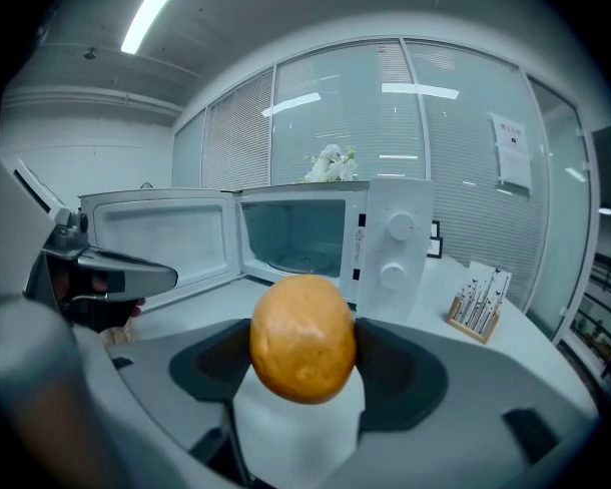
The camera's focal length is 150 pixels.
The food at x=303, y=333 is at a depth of 6 centimetres.
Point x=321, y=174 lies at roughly 35 centimetres from the camera.
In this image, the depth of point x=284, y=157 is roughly 104 centimetres.
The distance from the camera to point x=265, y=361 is 6 centimetres.
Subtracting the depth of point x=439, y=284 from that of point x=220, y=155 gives 94 centimetres.
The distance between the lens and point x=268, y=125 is 104 centimetres.
